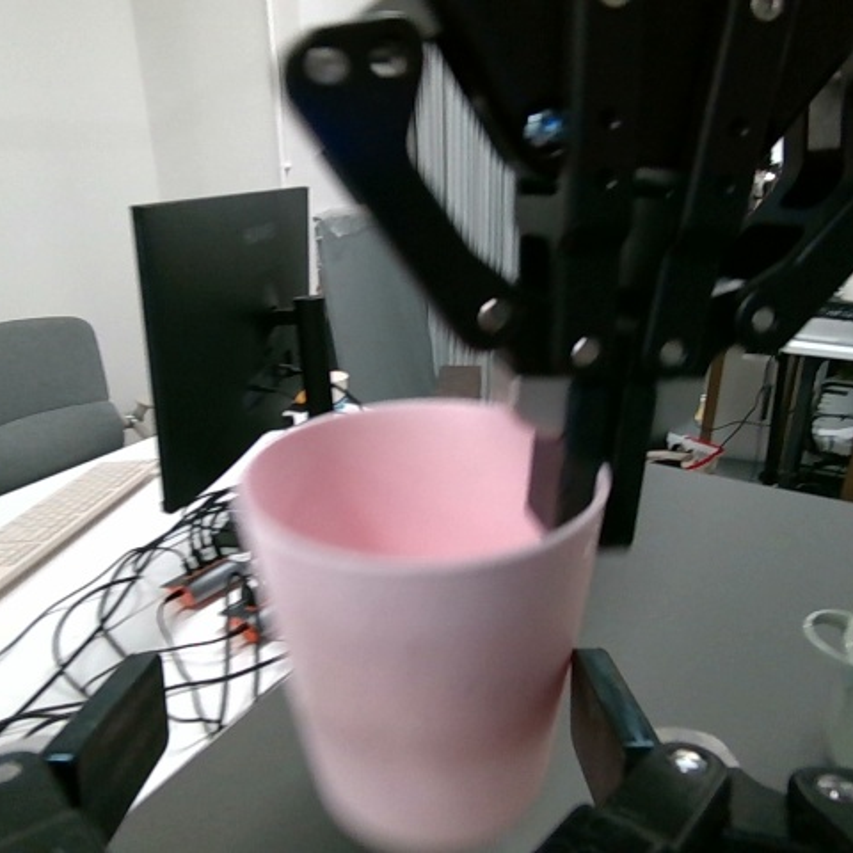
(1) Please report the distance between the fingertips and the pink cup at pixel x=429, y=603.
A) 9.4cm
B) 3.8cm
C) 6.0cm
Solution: C)
